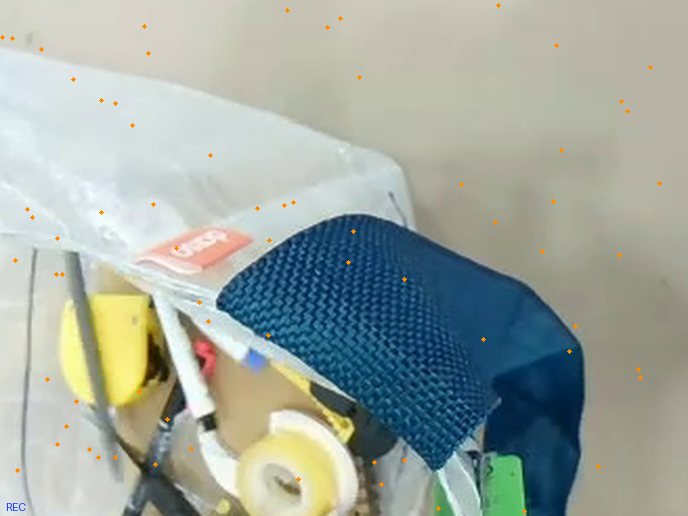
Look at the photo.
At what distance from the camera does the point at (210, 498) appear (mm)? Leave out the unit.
365
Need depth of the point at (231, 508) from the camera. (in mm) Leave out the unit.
360
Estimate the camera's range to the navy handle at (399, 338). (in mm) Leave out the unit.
121
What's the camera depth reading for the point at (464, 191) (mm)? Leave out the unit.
364
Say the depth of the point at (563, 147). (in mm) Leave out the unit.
356
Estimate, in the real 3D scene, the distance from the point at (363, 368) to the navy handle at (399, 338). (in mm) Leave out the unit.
8
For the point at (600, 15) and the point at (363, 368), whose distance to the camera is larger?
point at (600, 15)
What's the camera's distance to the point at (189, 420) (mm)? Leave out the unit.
364
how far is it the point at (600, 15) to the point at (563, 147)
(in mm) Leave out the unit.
71
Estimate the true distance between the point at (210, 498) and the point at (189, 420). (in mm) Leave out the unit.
41
